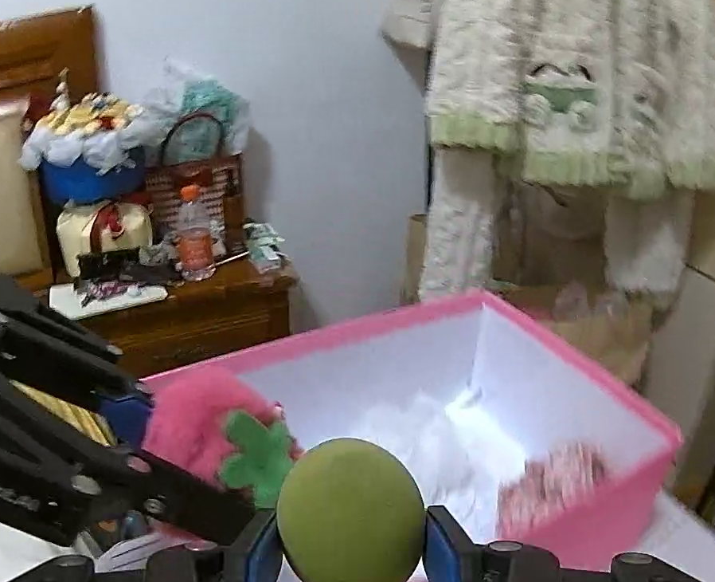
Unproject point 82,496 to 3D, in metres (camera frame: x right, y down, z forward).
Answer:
(-0.070, 0.050, 0.132)

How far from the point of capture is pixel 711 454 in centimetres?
123.4

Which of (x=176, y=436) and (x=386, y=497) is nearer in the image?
(x=386, y=497)

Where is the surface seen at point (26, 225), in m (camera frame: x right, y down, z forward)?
(-0.653, -0.154, 1.053)

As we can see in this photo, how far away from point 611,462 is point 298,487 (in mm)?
298

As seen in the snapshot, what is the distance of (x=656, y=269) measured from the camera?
3.661 ft

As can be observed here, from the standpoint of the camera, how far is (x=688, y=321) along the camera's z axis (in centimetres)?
114.9

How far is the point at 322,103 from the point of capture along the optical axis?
1.39 meters

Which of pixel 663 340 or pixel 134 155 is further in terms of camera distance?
pixel 663 340

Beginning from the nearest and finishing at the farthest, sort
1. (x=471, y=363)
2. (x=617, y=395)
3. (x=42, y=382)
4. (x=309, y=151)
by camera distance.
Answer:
(x=42, y=382), (x=617, y=395), (x=471, y=363), (x=309, y=151)

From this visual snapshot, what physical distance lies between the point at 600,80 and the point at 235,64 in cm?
79.6

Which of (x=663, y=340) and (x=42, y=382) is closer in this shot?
(x=42, y=382)

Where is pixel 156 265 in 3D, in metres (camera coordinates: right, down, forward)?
(-0.379, -0.055, 1.085)

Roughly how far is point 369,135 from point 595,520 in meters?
1.29

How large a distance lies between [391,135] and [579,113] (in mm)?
700

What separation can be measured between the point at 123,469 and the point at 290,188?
1329 mm

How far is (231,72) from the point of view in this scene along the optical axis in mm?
1270

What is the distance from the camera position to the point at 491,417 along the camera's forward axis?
0.48m

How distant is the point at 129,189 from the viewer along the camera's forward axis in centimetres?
110.8

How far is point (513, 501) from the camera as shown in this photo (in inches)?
14.44

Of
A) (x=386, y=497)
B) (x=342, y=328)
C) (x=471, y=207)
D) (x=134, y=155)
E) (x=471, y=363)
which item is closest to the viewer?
(x=386, y=497)

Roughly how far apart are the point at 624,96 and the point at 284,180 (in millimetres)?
826

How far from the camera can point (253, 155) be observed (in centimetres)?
137.5
